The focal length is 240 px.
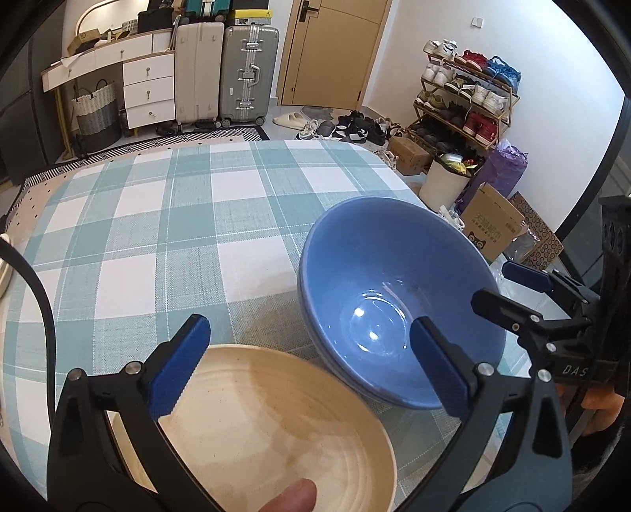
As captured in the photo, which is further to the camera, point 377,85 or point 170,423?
point 377,85

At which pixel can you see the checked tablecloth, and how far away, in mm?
(157, 220), 265 mm

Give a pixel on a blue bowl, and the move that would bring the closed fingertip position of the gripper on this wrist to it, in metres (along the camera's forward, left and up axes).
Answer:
(398,299), offset (0.089, -0.087, -0.017)

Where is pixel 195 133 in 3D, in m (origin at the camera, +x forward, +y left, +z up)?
(1.356, 0.749, 0.745)

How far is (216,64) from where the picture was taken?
1107 millimetres

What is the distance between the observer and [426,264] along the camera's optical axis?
8.51 inches

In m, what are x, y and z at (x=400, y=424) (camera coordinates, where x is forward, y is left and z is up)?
(0.162, -0.082, -0.160)

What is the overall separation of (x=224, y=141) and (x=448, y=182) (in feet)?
4.282

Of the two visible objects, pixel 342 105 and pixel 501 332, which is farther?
pixel 342 105

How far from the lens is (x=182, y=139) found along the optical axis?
1282 mm

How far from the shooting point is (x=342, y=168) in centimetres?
43.0

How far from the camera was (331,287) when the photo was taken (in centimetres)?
19.0

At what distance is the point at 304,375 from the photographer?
0.156m

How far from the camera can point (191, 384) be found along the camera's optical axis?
14.3cm

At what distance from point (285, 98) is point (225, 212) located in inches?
82.92

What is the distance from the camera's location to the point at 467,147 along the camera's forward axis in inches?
52.69

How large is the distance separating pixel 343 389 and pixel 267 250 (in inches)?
6.72

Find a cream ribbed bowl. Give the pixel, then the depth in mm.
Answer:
(268, 429), 141 mm

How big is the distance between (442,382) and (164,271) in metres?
0.253

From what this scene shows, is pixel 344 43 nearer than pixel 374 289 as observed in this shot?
No
